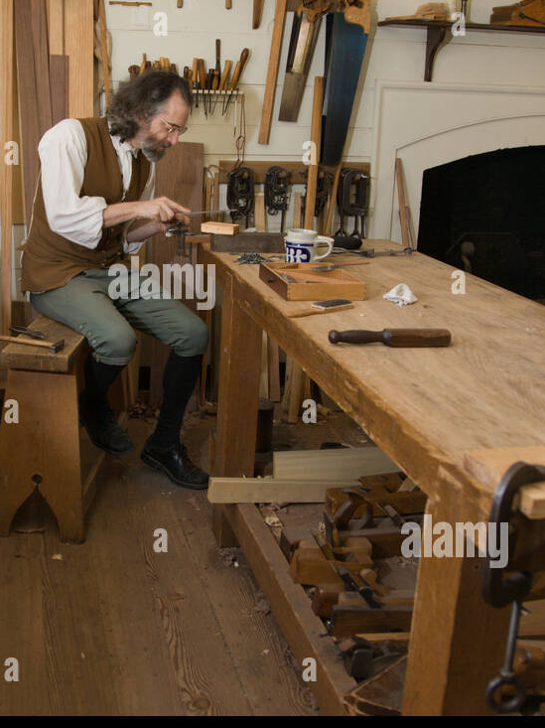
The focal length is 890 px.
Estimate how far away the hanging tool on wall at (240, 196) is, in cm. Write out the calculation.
Edge pixels: (245, 165), (244, 228)
Physical span ≈ 31.8 cm
Apparent span = sqrt((245 - 244)^2 + (228 - 165)^2) = 63 px
Depth = focal length * physical span / apparent span = 890 * 31.8 / 63 = 449.2 cm
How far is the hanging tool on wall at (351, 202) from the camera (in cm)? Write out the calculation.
Edge pixels: (357, 168), (352, 234)
Physical span ≈ 34.7 cm
Apparent span = sqrt((357 - 352)^2 + (234 - 168)^2) = 66 px
Depth = focal length * physical span / apparent span = 890 * 34.7 / 66 = 467.9 cm
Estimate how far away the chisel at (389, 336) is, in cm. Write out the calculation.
Edge pixels: (327, 338), (451, 338)
Physical span ≈ 28.8 cm
Apparent span = 451 - 327 = 124 px
Depth = focal length * physical span / apparent span = 890 * 28.8 / 124 = 206.7 cm
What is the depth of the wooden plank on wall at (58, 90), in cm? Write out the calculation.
Edge pixels: (57, 55), (58, 121)
Physical span ≈ 32.4 cm
Apparent span = sqrt((58 - 57)^2 + (121 - 55)^2) = 66 px
Depth = focal length * physical span / apparent span = 890 * 32.4 / 66 = 436.9 cm
